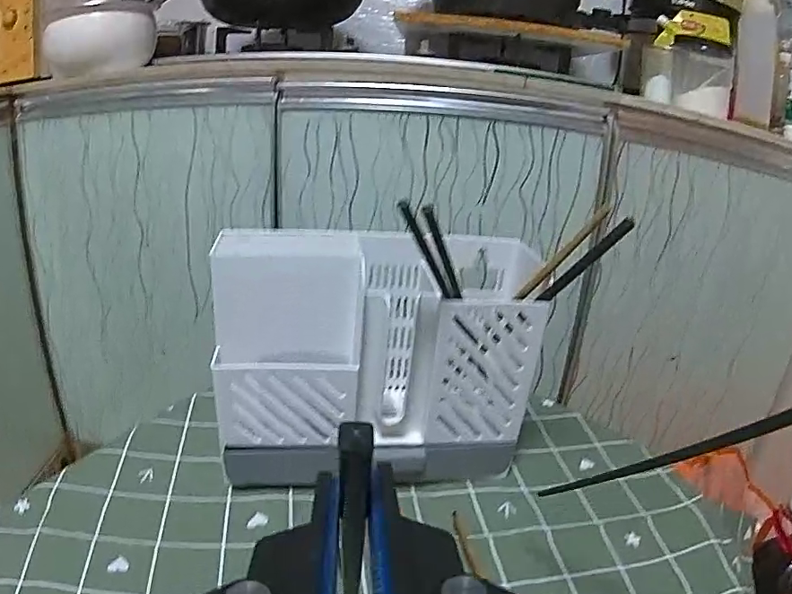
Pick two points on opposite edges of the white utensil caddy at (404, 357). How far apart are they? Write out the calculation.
True size ≈ 23.9 cm
Endpoints: (213, 357), (539, 357)
Size in pixels = 539 − 213 = 326 px
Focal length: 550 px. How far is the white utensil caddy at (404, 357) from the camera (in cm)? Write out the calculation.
Depth = focal length × true size ÷ size in pixels = 550 × 23.9 ÷ 326 = 40.3 cm
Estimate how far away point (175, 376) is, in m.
0.906
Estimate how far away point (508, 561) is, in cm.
36.6
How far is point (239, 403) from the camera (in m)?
0.390
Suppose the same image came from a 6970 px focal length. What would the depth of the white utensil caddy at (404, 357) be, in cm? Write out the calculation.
Depth = focal length × true size ÷ size in pixels = 6970 × 23.9 ÷ 326 = 511.0 cm
